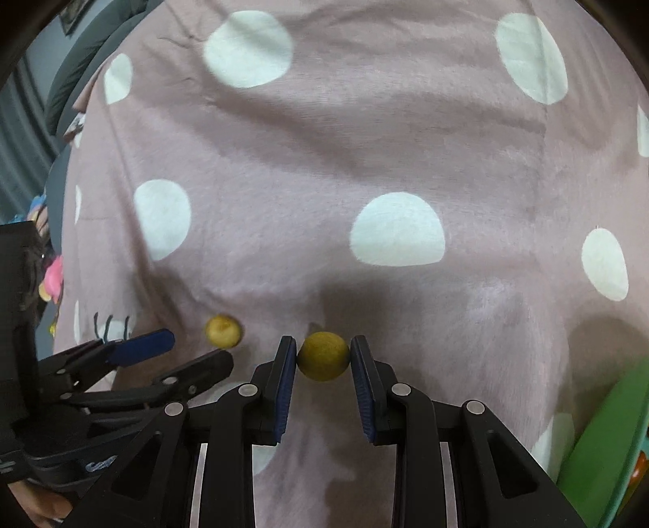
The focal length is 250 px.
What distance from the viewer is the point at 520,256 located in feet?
0.463

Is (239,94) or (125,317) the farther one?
(125,317)

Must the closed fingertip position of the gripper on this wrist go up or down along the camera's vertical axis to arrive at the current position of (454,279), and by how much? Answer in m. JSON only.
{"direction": "up", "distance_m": 0.035}

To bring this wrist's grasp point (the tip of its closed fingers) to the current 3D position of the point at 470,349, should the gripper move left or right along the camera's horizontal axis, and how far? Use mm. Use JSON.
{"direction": "right", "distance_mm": 75}

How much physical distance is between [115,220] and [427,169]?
28.9 cm

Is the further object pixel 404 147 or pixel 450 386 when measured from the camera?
pixel 404 147

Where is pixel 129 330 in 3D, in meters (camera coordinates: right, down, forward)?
(-0.194, 0.055, 0.189)

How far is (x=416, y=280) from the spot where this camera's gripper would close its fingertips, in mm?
63

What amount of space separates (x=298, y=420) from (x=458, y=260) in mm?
144

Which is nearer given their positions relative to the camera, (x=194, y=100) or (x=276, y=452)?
(x=276, y=452)

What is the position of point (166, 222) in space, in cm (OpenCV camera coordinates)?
(-13.4, -4.6, 17.9)

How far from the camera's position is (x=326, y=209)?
0.589 ft

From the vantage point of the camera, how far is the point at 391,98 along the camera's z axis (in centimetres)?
12.2

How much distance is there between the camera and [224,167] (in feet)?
0.596

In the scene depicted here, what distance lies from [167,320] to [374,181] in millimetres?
208

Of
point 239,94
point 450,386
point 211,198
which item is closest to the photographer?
point 450,386

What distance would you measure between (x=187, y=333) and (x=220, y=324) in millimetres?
51

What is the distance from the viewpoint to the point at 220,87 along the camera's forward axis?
134 mm

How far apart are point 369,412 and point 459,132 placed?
0.548 feet

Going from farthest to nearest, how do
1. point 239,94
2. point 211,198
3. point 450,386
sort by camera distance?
point 211,198, point 239,94, point 450,386

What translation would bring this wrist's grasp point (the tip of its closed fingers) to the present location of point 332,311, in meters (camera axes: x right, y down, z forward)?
(0.005, -0.015, 0.023)

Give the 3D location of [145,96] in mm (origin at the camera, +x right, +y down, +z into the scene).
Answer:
(-173, -174, 148)

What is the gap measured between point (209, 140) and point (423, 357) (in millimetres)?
225

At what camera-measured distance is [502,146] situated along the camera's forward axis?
0.403 feet

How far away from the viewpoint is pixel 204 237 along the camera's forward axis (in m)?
0.182

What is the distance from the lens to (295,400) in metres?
0.142

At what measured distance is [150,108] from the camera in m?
0.155
